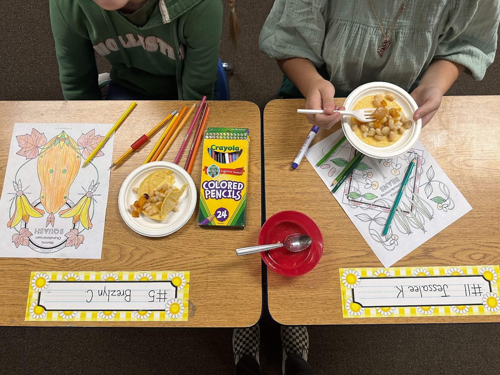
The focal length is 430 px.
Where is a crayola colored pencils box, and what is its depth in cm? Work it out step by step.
Location: (224, 177)
Edge pixels: (222, 226), (227, 127)
Apparent span = √((227 - 222)² + (226 - 127)²) = 99 px
Actual span ≈ 20.1 cm
Distance from the camera = focal length · actual span / apparent span = 430 · 20.1 / 99 = 87.3 cm
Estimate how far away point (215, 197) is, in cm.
86.9
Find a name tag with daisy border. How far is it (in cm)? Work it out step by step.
Location: (108, 296)
Edge pixels: (29, 296), (188, 295)
Apparent span = √((188 - 29)² + (296 - 295)²) = 159 px
Actual span ≈ 30.9 cm
Distance from the camera = focal length · actual span / apparent span = 430 · 30.9 / 159 = 83.6 cm
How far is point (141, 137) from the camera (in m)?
0.927
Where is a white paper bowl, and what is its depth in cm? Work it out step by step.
Location: (405, 107)
Edge pixels: (364, 85), (401, 154)
Apparent span = √((401 - 364)² + (154 - 85)²) = 78 px
Actual span ≈ 15.7 cm
Distance from the camera = focal length · actual span / apparent span = 430 · 15.7 / 78 = 86.6 cm
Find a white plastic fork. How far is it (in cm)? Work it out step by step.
Location: (355, 114)
Edge pixels: (297, 111), (376, 119)
Apparent span = √((376 - 297)² + (119 - 111)²) = 79 px
Actual span ≈ 15.8 cm
Distance from the camera = focal length · actual span / apparent span = 430 · 15.8 / 79 = 86.0 cm
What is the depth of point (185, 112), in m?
0.949
